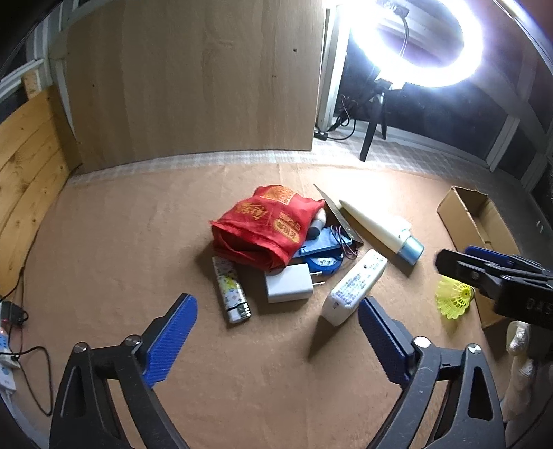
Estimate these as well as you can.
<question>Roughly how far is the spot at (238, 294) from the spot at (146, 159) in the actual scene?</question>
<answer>approximately 0.405 m</answer>
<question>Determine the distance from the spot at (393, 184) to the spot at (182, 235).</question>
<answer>approximately 0.414 m</answer>
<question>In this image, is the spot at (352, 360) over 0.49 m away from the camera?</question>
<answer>no</answer>
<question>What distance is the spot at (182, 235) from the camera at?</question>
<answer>approximately 0.287 m</answer>
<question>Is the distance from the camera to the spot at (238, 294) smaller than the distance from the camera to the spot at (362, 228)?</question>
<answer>yes</answer>
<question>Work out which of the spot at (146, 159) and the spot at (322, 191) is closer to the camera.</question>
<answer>the spot at (322, 191)</answer>
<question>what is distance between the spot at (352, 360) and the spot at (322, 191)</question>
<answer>approximately 0.268 m</answer>
